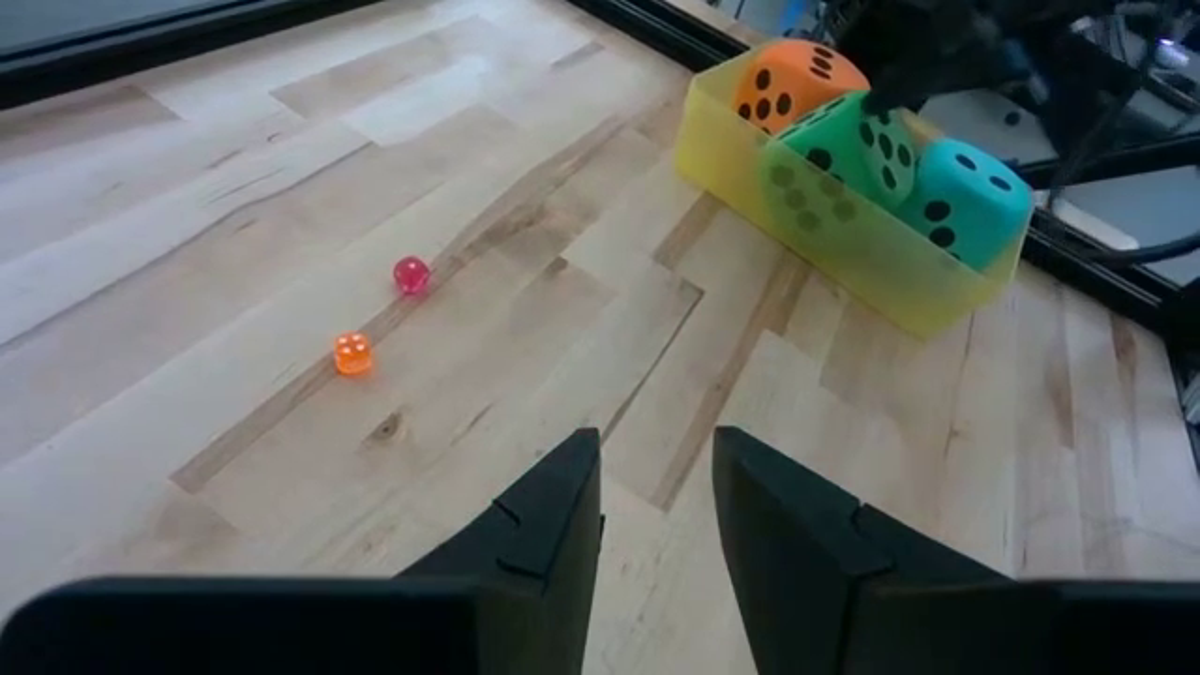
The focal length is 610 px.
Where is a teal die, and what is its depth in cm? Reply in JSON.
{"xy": [968, 205], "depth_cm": 39.6}
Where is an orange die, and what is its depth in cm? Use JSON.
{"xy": [351, 349], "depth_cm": 28.1}
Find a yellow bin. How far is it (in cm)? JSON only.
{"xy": [902, 274], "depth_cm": 40.8}
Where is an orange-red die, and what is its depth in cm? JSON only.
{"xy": [797, 75], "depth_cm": 42.5}
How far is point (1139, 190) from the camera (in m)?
0.662
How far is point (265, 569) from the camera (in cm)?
22.5
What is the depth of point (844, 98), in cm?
40.9
